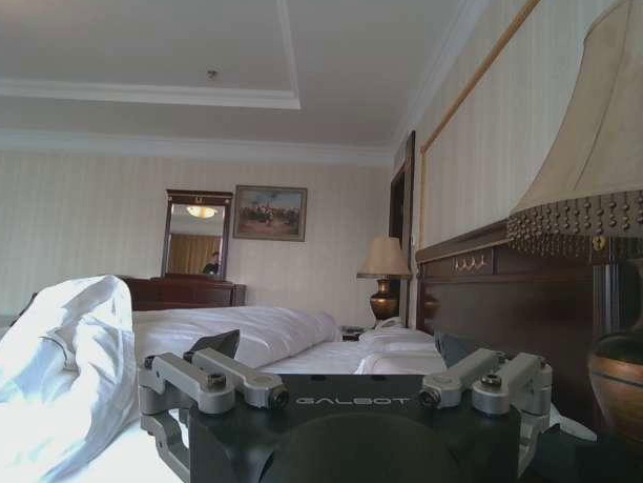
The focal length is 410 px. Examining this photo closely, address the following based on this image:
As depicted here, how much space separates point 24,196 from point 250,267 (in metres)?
2.68

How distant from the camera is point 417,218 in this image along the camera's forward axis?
313.9cm

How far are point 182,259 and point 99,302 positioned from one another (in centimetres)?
339.6

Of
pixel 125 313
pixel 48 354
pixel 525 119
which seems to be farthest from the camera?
pixel 525 119

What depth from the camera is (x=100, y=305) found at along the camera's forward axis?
1.17 metres

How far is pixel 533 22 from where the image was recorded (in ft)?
4.78

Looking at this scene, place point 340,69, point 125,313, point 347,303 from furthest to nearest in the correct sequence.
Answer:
1. point 347,303
2. point 340,69
3. point 125,313

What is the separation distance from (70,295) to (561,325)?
51.79 inches

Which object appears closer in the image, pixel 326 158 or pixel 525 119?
pixel 525 119

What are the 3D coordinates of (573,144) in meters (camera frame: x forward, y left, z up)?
(0.525, -0.322, 0.124)

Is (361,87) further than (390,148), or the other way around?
(390,148)

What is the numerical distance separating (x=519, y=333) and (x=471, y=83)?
50.57 inches

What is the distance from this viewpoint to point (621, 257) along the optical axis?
2.859 feet

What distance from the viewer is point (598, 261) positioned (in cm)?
93.7

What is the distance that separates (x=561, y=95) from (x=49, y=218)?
4994 millimetres

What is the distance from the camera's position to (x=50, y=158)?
4.61 m

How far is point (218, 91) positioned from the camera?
3637 mm

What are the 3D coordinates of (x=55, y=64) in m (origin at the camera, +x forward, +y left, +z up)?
(3.315, 2.165, 1.437)

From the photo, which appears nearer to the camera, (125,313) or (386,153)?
(125,313)

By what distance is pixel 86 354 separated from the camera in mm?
961

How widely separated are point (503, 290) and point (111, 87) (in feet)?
12.12

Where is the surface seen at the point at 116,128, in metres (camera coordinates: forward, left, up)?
(4.366, 2.192, 1.201)

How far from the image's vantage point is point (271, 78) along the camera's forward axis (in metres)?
3.40
